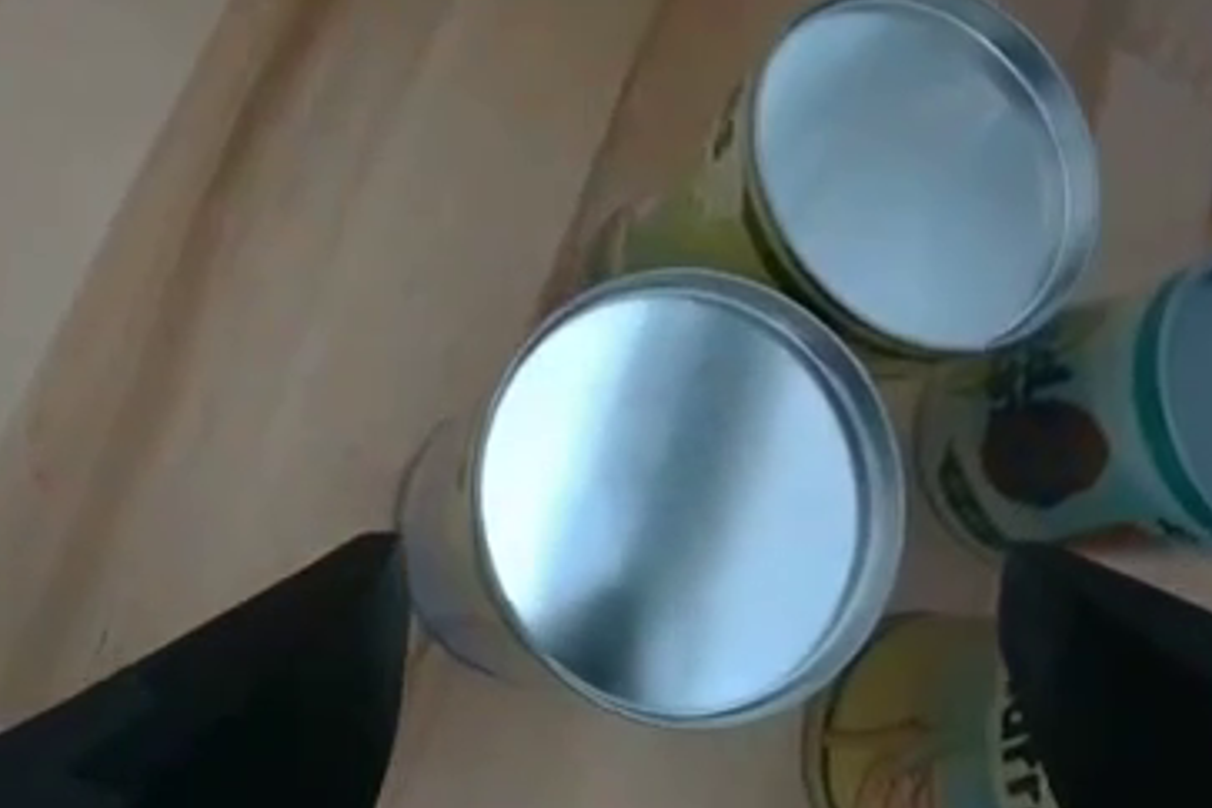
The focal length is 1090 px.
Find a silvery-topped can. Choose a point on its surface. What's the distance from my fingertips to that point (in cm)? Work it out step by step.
Where the fingertips would meet: pixel (728, 600), depth ≈ 11.0 cm
Silvery-topped can: pixel (689, 495), depth ≈ 16.0 cm
Ahead = object depth − fingertip depth = 16.0 − 11.0 = 5.0 cm
Right of the fingertips ≈ -0.1 cm
Down from the fingertips ≈ -0.7 cm
Total distance = √(ahead² + right² + down²) = √(5.0² + (-0.1)² + (-0.7)²) = 5.0 cm
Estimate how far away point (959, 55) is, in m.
0.190
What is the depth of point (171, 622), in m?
0.222
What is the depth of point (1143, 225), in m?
0.326
